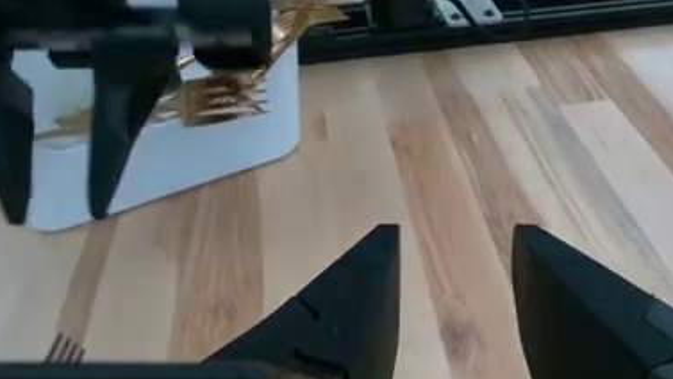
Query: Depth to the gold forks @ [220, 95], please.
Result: About 31.6 centimeters.
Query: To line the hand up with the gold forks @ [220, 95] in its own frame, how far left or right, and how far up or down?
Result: Left by 11.0 centimeters, then down by 2.8 centimeters.
